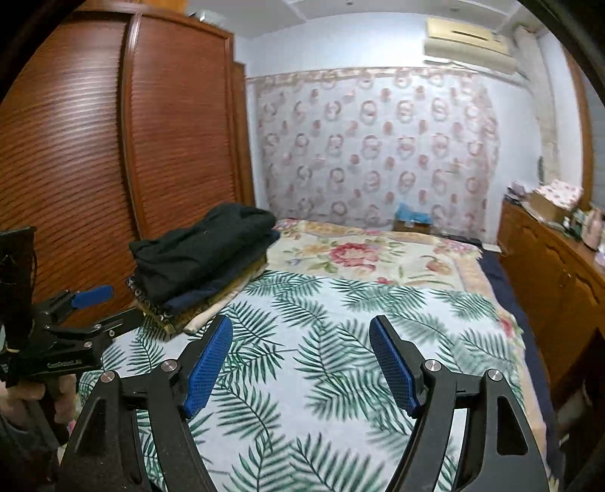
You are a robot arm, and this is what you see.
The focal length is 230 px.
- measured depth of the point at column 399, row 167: 1.916m
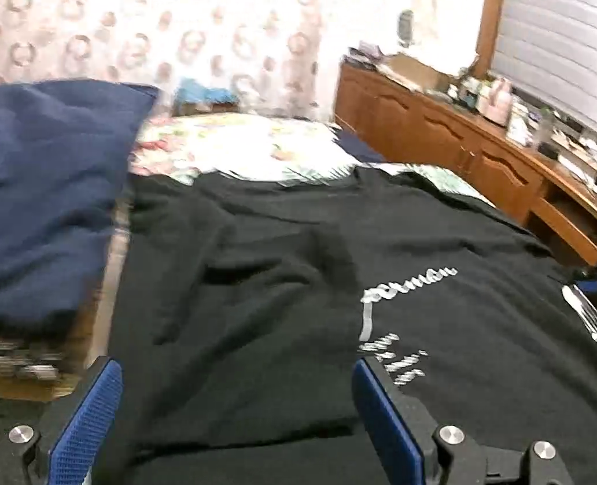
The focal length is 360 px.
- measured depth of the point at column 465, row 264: 0.347m
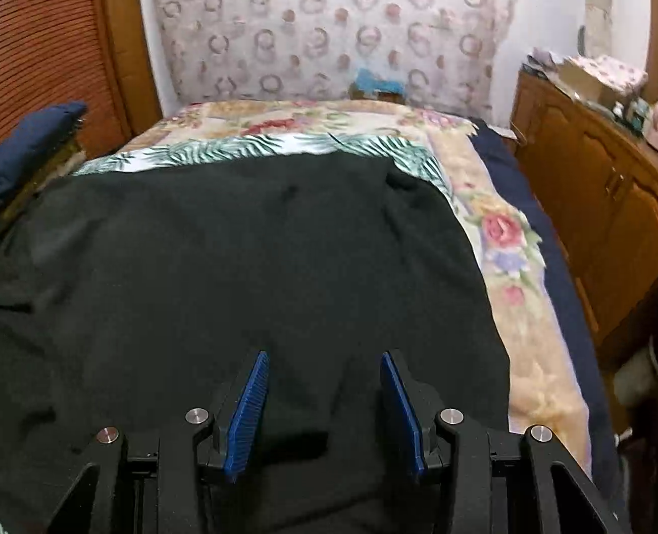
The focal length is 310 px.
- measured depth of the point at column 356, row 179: 0.263m
